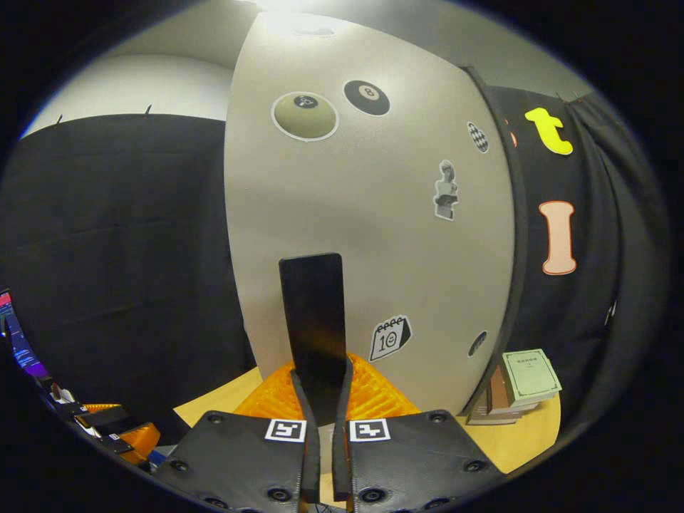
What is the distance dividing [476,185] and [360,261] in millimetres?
175

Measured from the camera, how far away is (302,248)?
13.4 centimetres

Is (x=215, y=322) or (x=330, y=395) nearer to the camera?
(x=330, y=395)

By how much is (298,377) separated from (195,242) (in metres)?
0.61

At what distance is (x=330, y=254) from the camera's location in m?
0.11

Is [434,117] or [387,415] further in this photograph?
[434,117]

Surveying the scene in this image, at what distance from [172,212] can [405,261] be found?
62.6 centimetres

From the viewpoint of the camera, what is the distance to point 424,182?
0.568 feet

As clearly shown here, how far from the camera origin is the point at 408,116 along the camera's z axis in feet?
0.53

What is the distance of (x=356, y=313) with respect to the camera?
0.506 feet

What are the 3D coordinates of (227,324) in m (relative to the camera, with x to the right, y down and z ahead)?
(-0.377, 0.256, 0.657)

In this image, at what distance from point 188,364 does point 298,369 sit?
750 millimetres

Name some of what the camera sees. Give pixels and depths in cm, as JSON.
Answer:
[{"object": "cabinet door", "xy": [368, 214], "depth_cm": 15.2}]

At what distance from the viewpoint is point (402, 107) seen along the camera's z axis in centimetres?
15.6

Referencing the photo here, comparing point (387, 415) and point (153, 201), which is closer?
point (387, 415)

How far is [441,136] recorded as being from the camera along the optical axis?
18.0 cm

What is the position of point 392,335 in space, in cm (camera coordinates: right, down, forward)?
(4.3, 7.3, 17.4)

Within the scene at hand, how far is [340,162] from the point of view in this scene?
5.49 inches
